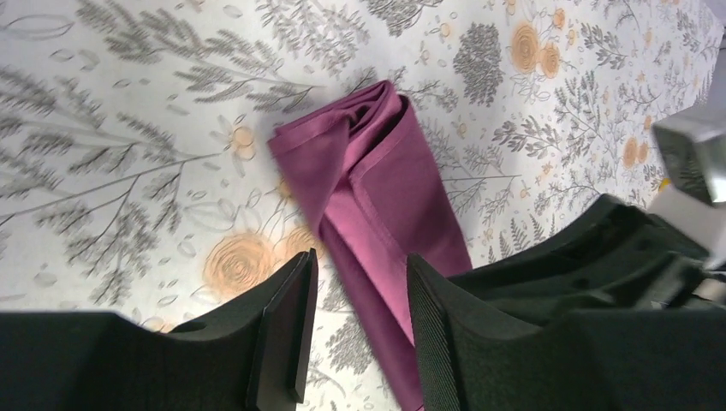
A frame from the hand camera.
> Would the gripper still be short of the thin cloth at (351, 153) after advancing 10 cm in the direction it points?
no
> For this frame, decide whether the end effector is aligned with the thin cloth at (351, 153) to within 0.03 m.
yes
